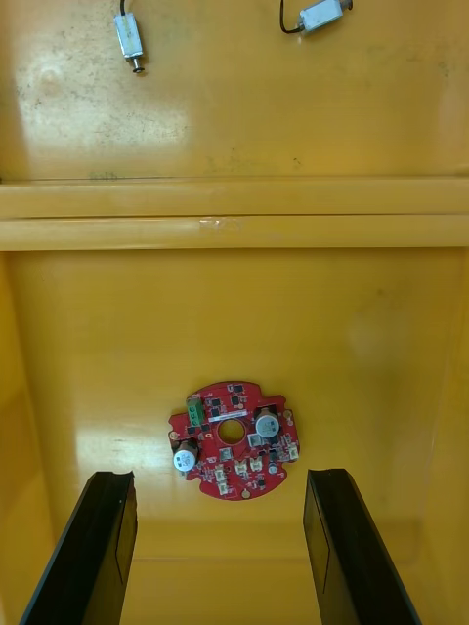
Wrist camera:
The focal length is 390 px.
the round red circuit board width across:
3.4 in
